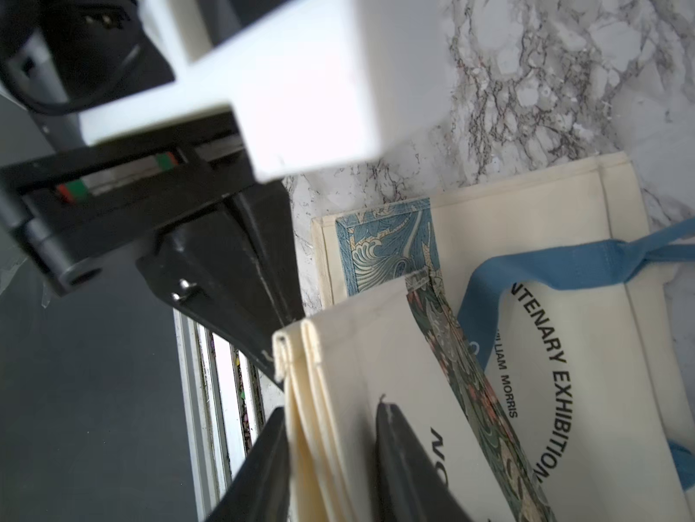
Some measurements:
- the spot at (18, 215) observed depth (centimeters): 5.7
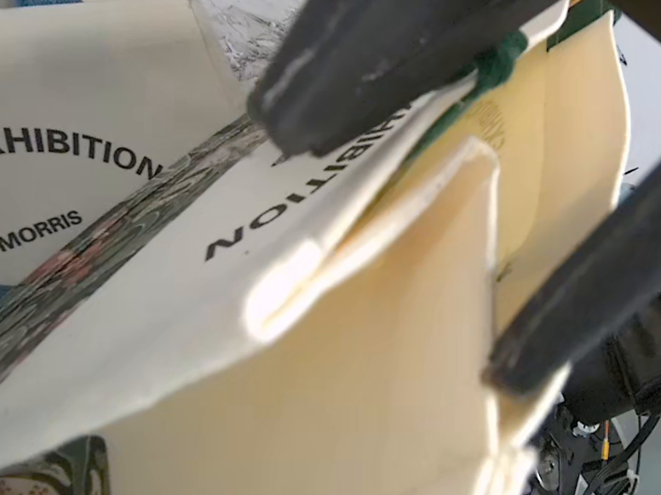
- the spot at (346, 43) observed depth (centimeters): 7.1
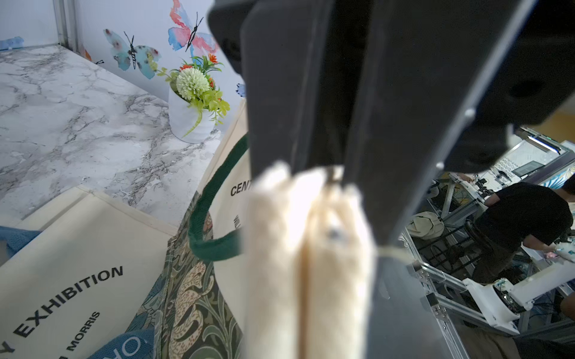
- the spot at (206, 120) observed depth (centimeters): 47.7
